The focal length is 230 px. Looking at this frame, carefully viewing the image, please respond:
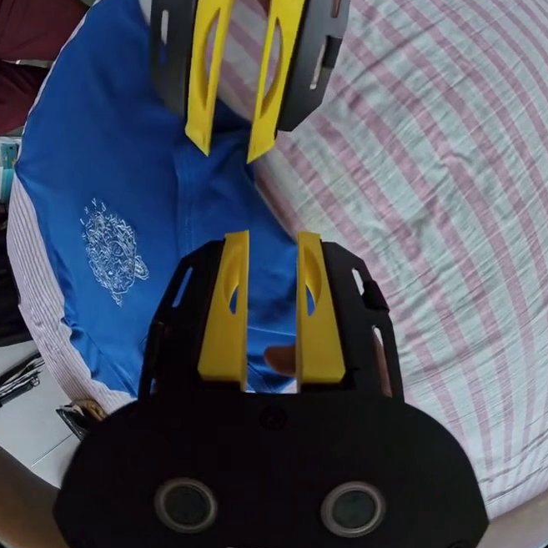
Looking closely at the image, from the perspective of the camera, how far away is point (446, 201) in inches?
7.60

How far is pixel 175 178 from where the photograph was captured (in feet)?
0.848

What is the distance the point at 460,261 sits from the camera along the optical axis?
20.7cm

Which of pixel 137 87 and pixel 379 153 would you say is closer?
pixel 379 153

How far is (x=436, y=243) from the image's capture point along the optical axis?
211 millimetres

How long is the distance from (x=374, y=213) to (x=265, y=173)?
0.126 meters

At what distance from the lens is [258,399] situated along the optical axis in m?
0.054

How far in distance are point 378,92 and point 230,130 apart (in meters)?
0.165

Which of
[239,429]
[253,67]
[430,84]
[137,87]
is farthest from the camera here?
[137,87]

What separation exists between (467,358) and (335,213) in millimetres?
254

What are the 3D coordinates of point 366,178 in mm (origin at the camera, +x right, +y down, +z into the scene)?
(95, -95, 212)

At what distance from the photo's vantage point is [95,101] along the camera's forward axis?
0.851 ft

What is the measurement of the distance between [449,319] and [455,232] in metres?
0.102

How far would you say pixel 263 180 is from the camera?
24.5 centimetres

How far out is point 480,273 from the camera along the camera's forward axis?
20.2 centimetres

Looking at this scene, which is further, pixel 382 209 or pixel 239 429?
pixel 382 209

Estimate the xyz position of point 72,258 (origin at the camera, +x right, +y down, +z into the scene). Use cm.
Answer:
(-45.0, -1.7, 40.4)

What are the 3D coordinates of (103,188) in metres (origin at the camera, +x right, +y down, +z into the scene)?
(-0.283, -0.129, 0.304)

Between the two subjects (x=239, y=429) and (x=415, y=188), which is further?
(x=415, y=188)

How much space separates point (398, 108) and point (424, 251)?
15.2 cm

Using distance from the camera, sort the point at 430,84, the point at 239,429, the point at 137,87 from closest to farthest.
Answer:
1. the point at 239,429
2. the point at 430,84
3. the point at 137,87

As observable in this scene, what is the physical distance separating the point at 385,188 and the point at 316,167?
76 millimetres

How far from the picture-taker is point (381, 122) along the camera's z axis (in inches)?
7.32
